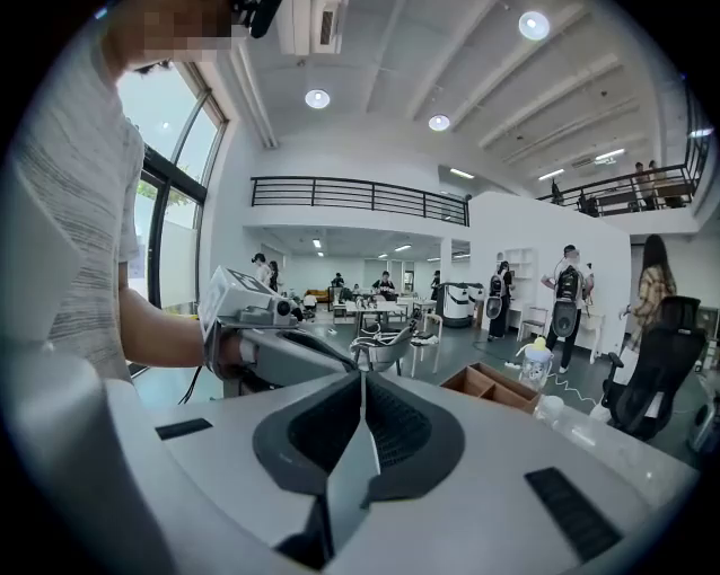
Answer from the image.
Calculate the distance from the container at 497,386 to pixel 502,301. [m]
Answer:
~3.33 m
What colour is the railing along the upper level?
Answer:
Black
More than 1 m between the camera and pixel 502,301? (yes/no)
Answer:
yes
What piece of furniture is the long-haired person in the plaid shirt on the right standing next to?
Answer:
An office chair
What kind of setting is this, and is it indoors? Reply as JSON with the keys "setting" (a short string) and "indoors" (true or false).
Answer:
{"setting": "large open workspace with an upper level", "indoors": true}
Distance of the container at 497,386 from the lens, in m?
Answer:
~0.30 m
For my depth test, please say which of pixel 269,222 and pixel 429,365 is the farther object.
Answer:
pixel 269,222
